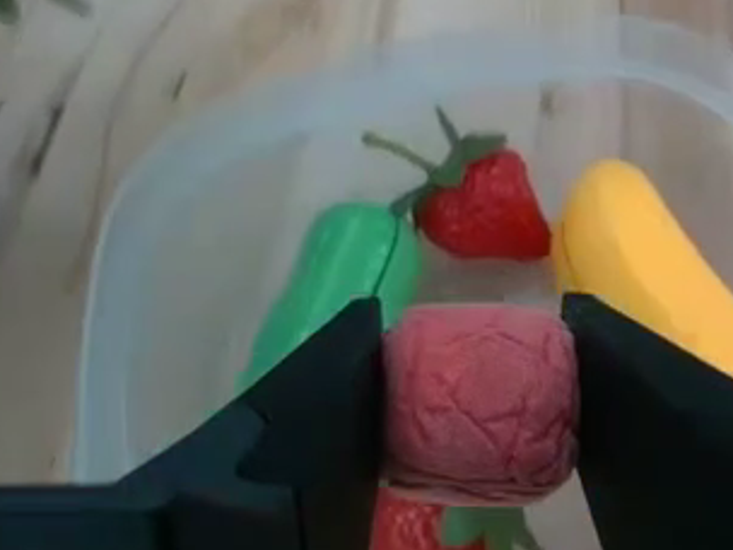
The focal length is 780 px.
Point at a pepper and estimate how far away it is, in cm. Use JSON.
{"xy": [358, 259], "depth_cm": 18.1}
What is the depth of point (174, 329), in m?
0.212
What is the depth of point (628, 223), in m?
0.180
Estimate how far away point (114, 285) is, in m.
0.221
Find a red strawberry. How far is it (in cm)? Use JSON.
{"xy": [476, 203], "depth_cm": 19.2}
